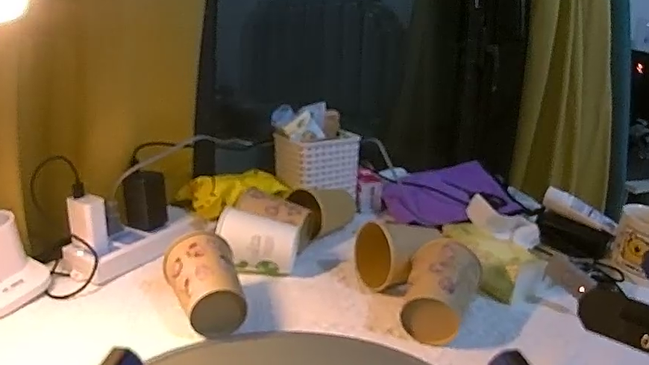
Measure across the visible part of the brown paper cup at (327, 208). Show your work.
Actual size ≈ 6.4 cm
Opposite edges: (314, 189), (341, 228)
Size in pixels = √((341 - 314)² + (228 - 189)²) = 47 px
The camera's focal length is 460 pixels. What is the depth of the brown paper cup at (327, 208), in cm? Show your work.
Depth = focal length · actual size / size in pixels = 460 · 6.4 / 47 = 62.6 cm
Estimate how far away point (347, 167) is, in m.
0.648
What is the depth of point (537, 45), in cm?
100.7
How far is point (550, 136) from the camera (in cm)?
107.7
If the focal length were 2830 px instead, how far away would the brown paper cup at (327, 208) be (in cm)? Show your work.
Depth = focal length · actual size / size in pixels = 2830 · 6.4 / 47 = 385.4 cm
